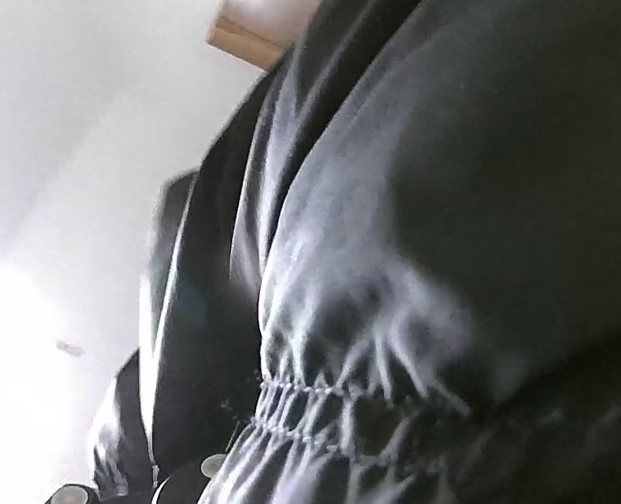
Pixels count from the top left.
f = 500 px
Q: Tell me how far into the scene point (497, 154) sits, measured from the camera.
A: 6.5 cm
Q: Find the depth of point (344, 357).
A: 7.8 cm
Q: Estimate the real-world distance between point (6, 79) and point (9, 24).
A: 22.1 cm
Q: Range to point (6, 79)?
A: 158.9 cm
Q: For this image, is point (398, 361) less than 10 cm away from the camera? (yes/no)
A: yes
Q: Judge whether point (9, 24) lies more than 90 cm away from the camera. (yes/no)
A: yes
